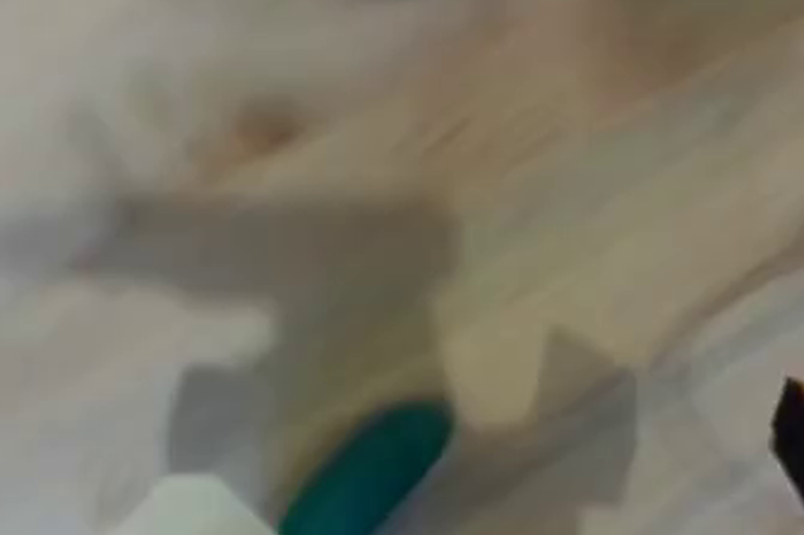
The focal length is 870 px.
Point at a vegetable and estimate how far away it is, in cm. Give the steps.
Pixel: (363, 481)
Endpoints: (339, 445), (400, 506)
Size in the image = √((400 - 339)² + (506 - 445)²) = 86 px
True size ≈ 3.2 cm
Depth = focal length × true size / size in the image = 870 × 3.2 / 86 = 32.4 cm
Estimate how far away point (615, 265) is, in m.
0.36
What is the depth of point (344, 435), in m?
0.34
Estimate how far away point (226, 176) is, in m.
0.33
